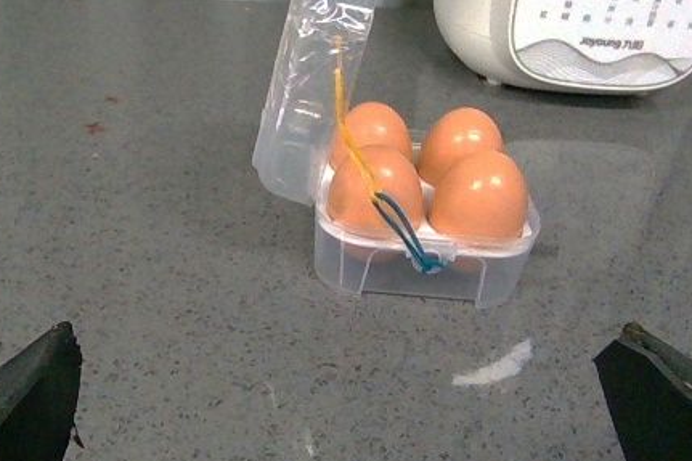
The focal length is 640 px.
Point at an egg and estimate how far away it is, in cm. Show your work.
Pixel: (479, 206)
Endpoints: (471, 241), (494, 149)
Apparent size = sqrt((494 - 471)**2 + (241 - 149)**2) = 95 px
Real size ~ 4.2 cm
Depth = focal length * real size / apparent size = 640 * 4.2 / 95 = 28.3 cm
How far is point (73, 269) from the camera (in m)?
0.295
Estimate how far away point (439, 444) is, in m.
0.221
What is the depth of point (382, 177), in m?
0.265
